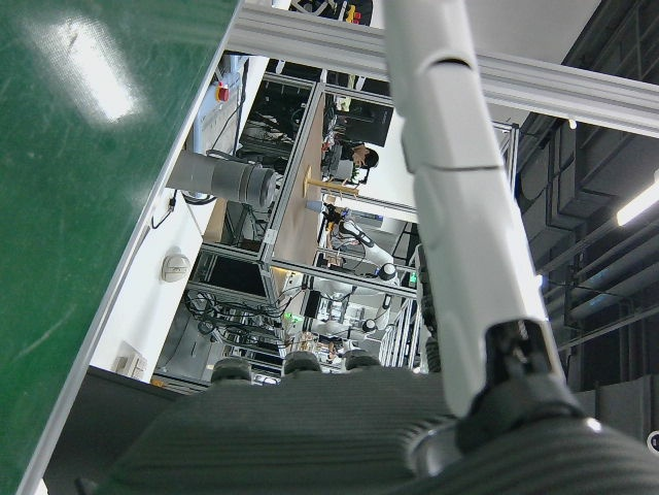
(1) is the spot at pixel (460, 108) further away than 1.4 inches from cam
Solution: Yes.
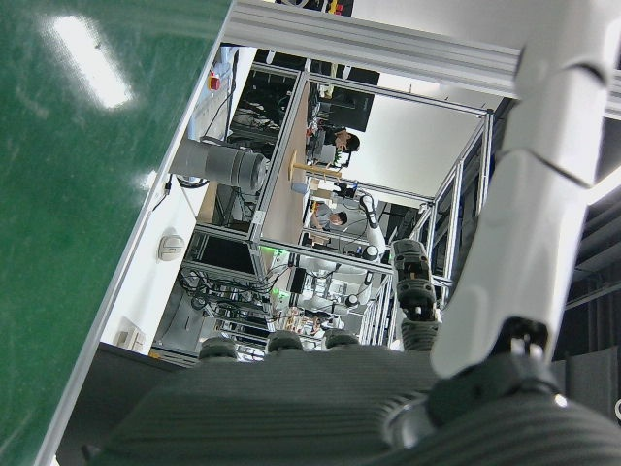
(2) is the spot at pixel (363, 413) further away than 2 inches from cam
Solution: Yes.
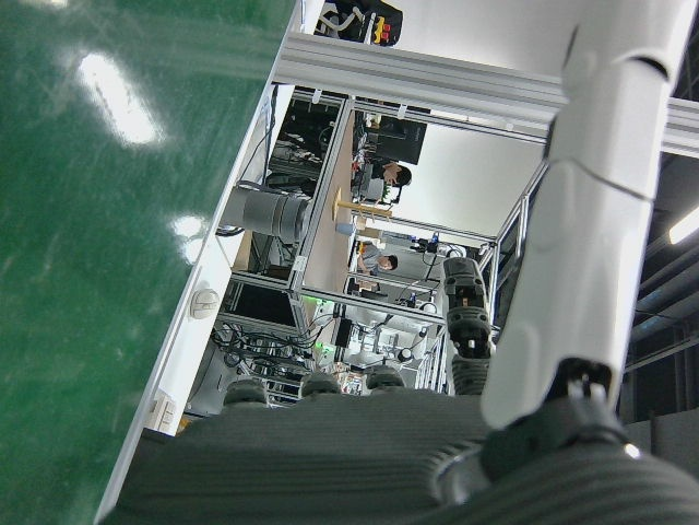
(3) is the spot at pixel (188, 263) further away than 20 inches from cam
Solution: No.
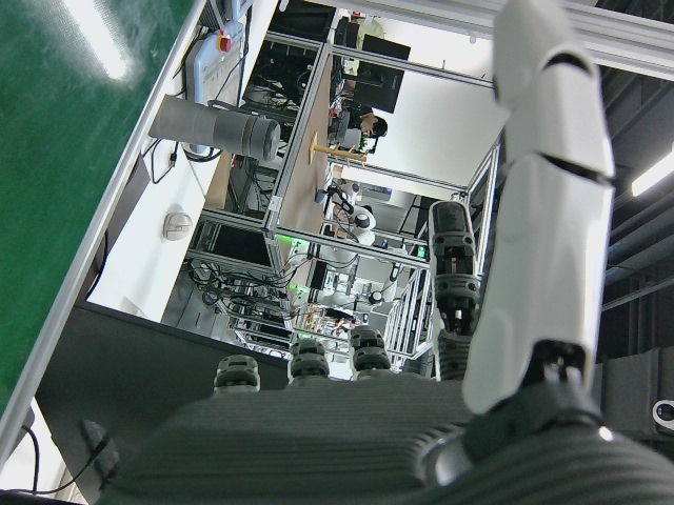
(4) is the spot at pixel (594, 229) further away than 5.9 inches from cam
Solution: No.
